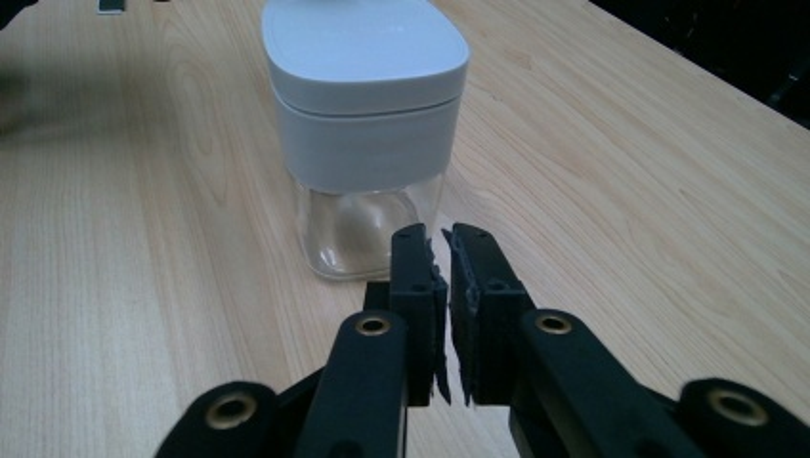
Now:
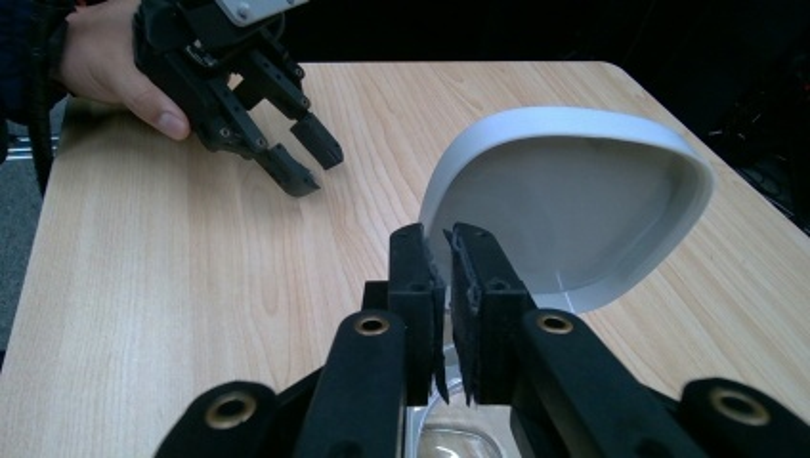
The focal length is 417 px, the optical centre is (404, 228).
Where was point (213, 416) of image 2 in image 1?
on the gripper
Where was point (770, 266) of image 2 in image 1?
[661, 86]
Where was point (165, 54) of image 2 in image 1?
out of view
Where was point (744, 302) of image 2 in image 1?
[636, 111]
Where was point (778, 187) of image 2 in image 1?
hidden
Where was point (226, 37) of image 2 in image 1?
out of view
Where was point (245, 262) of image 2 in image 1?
[180, 122]
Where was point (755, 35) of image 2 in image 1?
out of view
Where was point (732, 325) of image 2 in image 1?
[625, 127]
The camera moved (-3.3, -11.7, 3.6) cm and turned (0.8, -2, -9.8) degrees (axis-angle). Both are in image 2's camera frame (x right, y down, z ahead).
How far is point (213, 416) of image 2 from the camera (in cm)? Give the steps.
Match in image 1: it moves with the camera, so can't triangulate
Depth ≈ 5.5 cm
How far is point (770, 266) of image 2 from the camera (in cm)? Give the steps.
Match in image 1: (661, 86)
Lens distortion: small
With the camera's turn undone = (661, 86) rotated by (-0.8, 2, 9.8) degrees = (701, 137)
Parallax in y = 137 - 266 = -129 px
Pixels from centre = 137 - 228 = -91 px
Depth = (focal length * move down - pixels from centre * move ahead) / parallax = (417 * (-11.7) - (-91) * 3.6) / (-129) = (-4878.9 - (-327.6)) / (-129) = -4551.3 / (-129) = 35.3 cm
